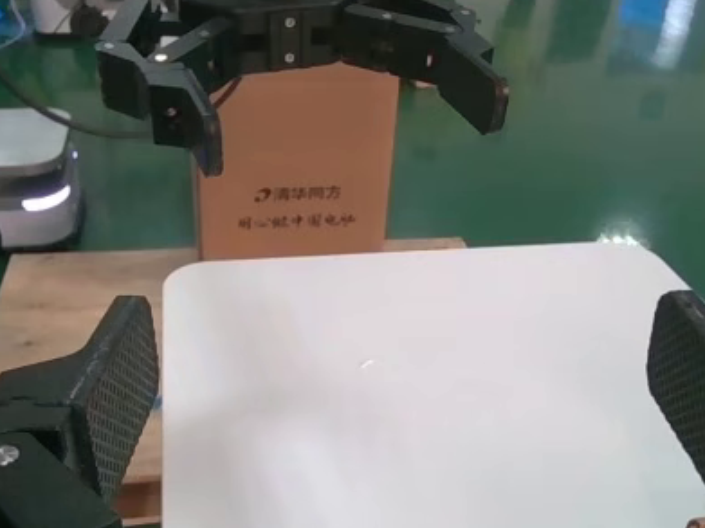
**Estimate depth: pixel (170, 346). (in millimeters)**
765 millimeters

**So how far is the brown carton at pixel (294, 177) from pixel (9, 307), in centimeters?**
84.1 centimeters

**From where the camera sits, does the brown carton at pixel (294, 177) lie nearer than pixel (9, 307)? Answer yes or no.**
yes

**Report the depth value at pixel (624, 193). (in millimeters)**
2820 millimeters

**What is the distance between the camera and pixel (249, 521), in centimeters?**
58.9 centimeters

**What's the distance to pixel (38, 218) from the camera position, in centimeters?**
233.4 centimeters

